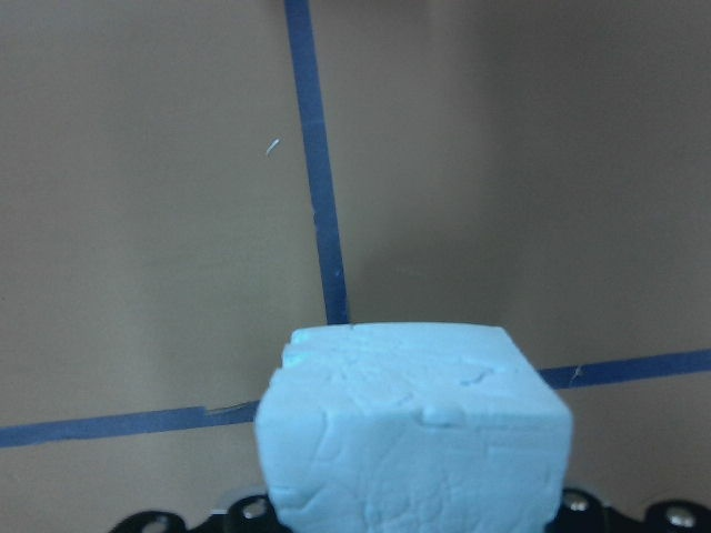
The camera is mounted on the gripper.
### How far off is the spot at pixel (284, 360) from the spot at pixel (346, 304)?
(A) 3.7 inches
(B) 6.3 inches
A

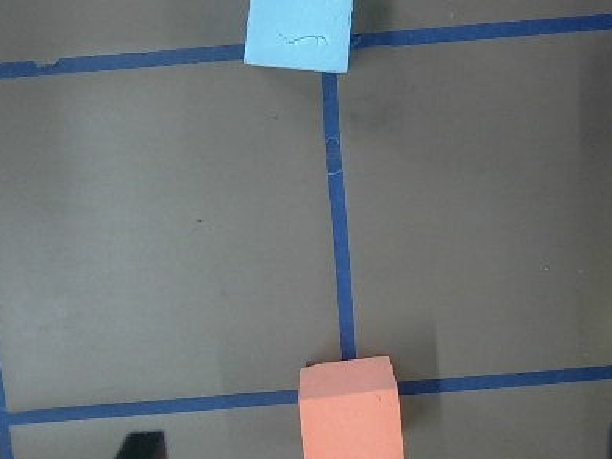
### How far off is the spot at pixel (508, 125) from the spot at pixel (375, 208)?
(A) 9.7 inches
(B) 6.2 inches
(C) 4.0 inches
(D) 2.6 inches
C

